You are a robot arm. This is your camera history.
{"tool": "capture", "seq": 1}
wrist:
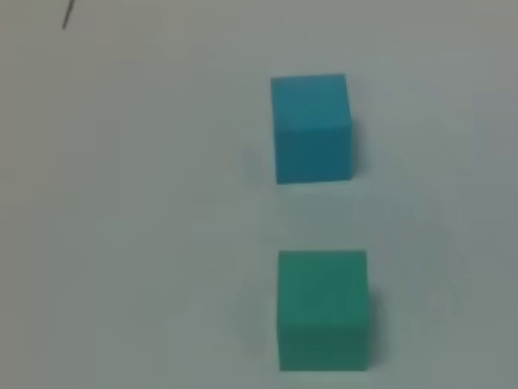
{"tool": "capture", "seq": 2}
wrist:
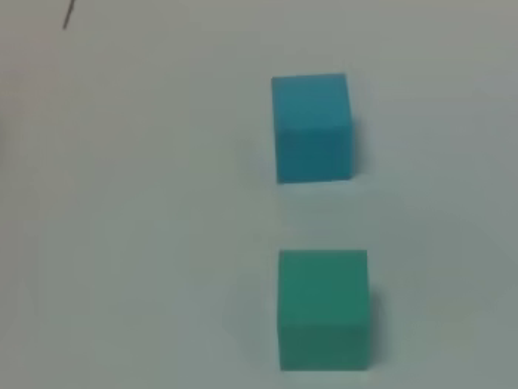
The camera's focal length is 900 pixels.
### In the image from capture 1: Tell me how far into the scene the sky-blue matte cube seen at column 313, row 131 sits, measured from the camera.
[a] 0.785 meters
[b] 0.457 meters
b

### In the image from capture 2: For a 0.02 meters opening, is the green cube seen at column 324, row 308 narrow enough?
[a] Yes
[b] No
b

